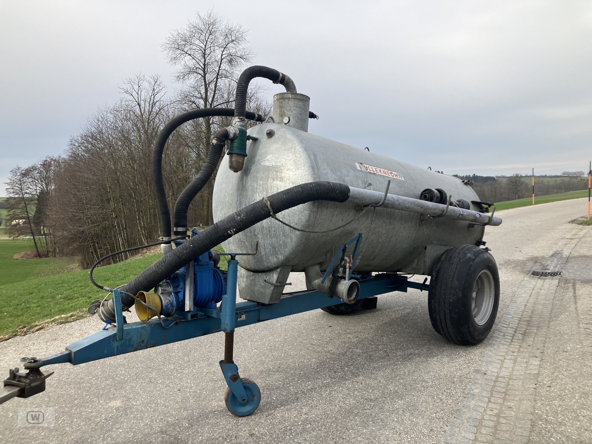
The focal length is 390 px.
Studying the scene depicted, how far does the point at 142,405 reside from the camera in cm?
314

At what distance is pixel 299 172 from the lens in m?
3.14

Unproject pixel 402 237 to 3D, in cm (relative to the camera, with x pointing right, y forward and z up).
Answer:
(111, 410, -16)

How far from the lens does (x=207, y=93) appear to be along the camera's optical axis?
65.7ft

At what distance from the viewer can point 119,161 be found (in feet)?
78.3

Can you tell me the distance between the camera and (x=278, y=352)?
166 inches

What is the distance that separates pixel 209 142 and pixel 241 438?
54.9 feet

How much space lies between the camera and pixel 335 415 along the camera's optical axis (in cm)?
293

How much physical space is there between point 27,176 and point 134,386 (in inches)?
1903

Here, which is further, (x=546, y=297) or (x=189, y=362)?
(x=546, y=297)

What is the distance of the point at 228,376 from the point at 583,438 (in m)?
2.40

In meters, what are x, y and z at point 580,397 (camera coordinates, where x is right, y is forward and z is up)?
(2.24, 3.10, -1.38)

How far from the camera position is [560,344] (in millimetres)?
4199

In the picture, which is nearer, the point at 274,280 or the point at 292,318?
the point at 274,280

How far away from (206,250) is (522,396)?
2754 millimetres

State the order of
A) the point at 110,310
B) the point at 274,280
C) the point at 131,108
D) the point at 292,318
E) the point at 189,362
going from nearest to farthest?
the point at 110,310 < the point at 274,280 < the point at 189,362 < the point at 292,318 < the point at 131,108

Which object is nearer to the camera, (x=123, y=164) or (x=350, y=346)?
(x=350, y=346)

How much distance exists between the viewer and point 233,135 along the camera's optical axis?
10.4 feet

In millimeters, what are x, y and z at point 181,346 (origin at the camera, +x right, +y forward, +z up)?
(-1288, 4434, -1409)

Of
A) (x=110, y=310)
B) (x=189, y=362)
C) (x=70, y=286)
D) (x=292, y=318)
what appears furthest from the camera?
(x=70, y=286)

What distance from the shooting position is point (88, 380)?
3635mm

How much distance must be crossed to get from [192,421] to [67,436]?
85 centimetres

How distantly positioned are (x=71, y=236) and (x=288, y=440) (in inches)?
1090
